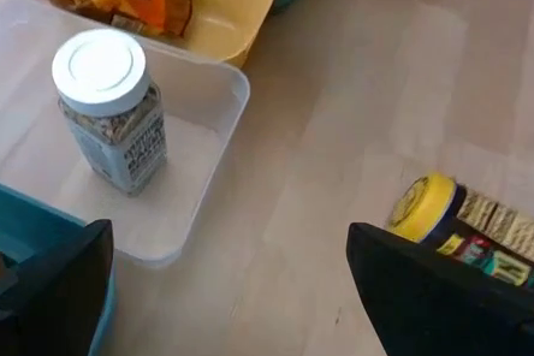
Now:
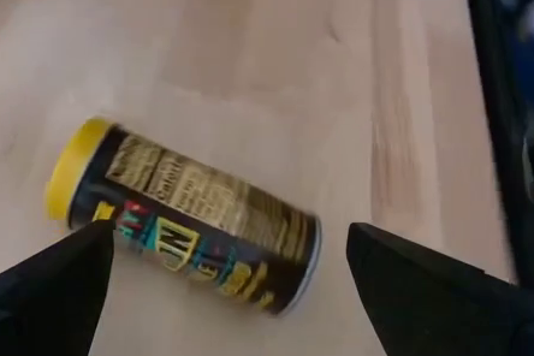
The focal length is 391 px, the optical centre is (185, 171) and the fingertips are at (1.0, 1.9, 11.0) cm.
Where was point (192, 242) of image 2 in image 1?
[524, 273]
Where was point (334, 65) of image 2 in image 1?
out of view
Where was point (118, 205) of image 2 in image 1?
[466, 238]
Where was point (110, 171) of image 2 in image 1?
[459, 214]
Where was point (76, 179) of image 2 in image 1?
[436, 218]
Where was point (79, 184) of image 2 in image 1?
[439, 222]
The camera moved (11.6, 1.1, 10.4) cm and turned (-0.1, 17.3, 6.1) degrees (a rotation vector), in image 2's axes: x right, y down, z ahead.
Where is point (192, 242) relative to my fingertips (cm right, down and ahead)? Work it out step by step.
In image 1: (524, 273)
Lens distortion: small
Without the rotation = (524, 273) rotated by (0.1, -17.3, -6.1) degrees = (363, 230)
Shift in x = 363 - 192 = 171 px
Pixels from centre = 363 - 185 = 178 px
Depth = (focal length * move right - pixels from centre * move ahead) / shift = (391 * 11.6 - 178 * 10.4) / 171 = (4535.6 - 1851.2) / 171 = 2684.4 / 171 = 15.7 cm
Right of the camera = (x - centre x) * depth / focal length = (192 - 185) * 15.7 / 391 = 0.3 cm
Down from the camera = (y - centre y) * depth / focal length = (242 - 171) * 15.7 / 391 = 2.9 cm
Offset = (right, down, depth) - fingertips = (0.3, 2.9, 15.7) - (1.0, 1.9, 11.0) = (-0.7, 1.0, 4.7) cm
Would the fingertips close on that exact spot? no
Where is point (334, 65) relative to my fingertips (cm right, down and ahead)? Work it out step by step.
In image 1: out of view, so can't triangulate
Estimated depth ~ 27.4 cm
Right of the camera ~ 10.6 cm
Down from the camera ~ -7.5 cm
Offset = (right, down, depth) - fingertips = (10.6, -7.5, 27.4) - (1.0, 1.9, 11.0) = (9.6, -9.4, 16.4) cm
Would the fingertips close on that exact spot? no
